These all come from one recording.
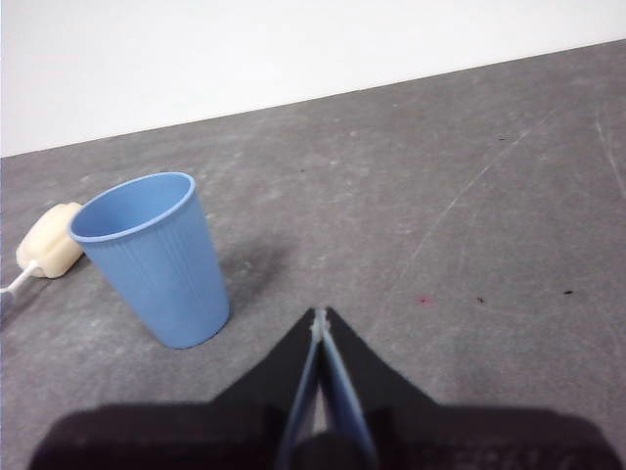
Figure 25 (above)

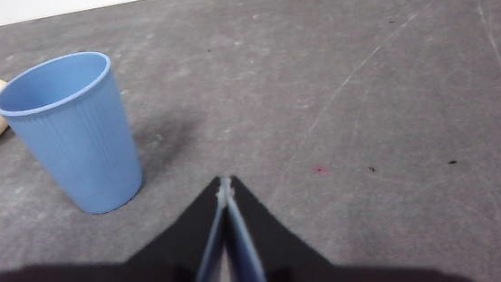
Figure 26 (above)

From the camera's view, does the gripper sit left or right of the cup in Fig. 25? Right
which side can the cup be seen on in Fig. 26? Left
